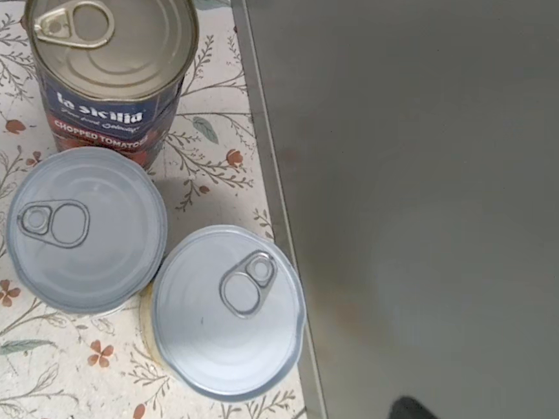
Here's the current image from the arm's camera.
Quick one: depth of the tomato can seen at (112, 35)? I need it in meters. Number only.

0.170

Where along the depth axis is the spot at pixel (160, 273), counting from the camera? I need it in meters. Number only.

0.200

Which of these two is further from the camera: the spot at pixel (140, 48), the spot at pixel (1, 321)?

spot at pixel (1, 321)

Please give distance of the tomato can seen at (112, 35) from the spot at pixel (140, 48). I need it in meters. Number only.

0.013

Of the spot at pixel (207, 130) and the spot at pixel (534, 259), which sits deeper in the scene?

spot at pixel (207, 130)

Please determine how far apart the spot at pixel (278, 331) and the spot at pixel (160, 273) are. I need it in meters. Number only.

0.062

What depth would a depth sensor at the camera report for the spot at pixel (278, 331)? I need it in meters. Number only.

0.216

